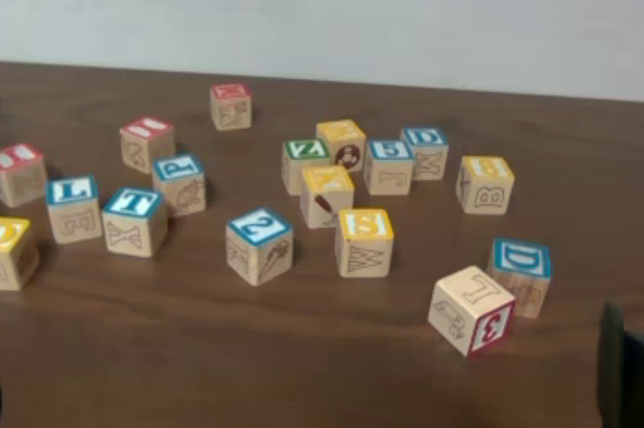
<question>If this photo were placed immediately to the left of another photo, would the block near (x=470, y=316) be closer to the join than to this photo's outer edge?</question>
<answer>Yes.</answer>
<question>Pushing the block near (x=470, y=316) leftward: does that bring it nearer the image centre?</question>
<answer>Yes.</answer>
